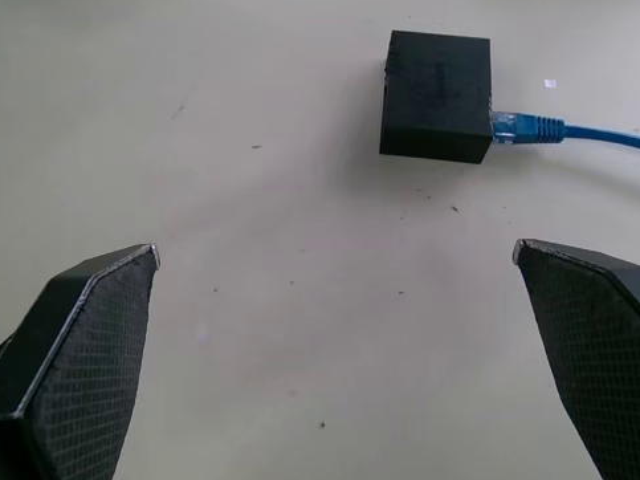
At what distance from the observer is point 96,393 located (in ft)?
0.226

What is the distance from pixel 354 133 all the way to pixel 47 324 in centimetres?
18.0

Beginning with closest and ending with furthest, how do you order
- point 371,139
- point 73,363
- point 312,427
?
point 73,363 < point 312,427 < point 371,139

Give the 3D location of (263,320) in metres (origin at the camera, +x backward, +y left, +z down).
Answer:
(-0.189, 0.021, 0.029)

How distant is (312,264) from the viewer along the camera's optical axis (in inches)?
7.94

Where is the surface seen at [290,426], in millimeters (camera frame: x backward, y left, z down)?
(-165, 9, 58)

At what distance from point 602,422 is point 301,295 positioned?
0.128 metres

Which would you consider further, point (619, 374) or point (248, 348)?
point (248, 348)

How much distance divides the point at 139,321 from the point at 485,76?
0.599 ft

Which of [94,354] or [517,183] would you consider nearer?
[94,354]

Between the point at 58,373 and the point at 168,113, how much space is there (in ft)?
0.627

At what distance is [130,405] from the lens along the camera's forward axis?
0.268 ft

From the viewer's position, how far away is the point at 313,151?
0.738 ft

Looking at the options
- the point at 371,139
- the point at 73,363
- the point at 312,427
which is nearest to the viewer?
the point at 73,363

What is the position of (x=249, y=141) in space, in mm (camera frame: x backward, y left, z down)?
(-226, 31, -43)

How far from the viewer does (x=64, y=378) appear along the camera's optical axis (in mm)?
62

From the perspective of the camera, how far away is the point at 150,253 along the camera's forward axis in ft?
0.318

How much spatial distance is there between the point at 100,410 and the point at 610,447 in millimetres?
71

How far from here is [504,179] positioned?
21.9 centimetres

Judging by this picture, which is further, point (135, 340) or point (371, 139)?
point (371, 139)

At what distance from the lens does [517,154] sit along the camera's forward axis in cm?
22.4

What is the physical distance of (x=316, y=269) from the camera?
7.90 inches

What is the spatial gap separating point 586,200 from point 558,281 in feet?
0.472
